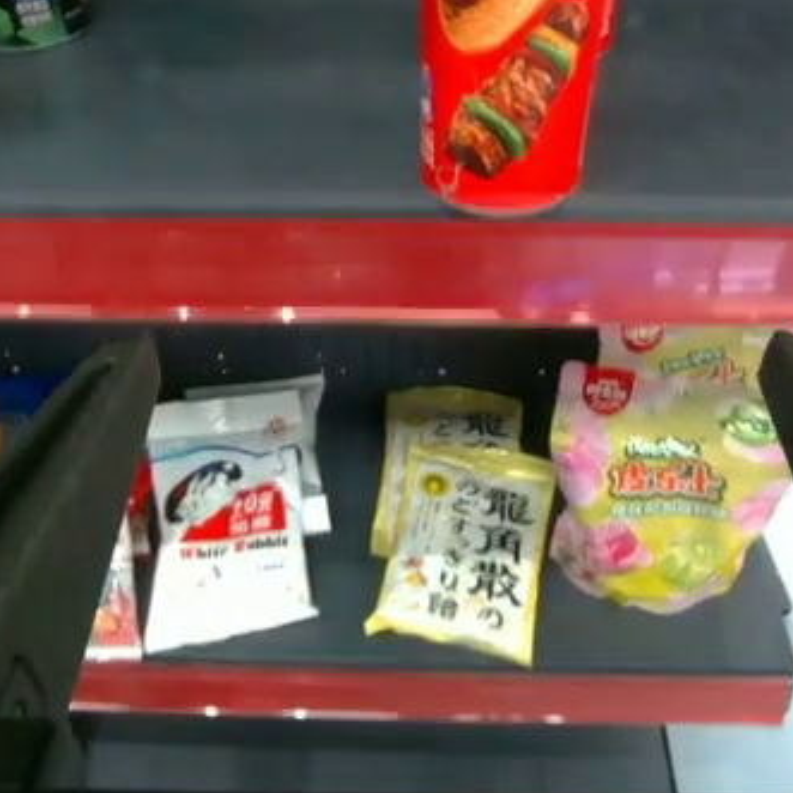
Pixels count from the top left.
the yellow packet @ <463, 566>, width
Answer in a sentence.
From the image, the width of the yellow packet @ <463, 566> is estimated at 118 mm.
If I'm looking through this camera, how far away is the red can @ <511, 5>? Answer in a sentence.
The red can @ <511, 5> lies at roughly 247 mm from the camera.
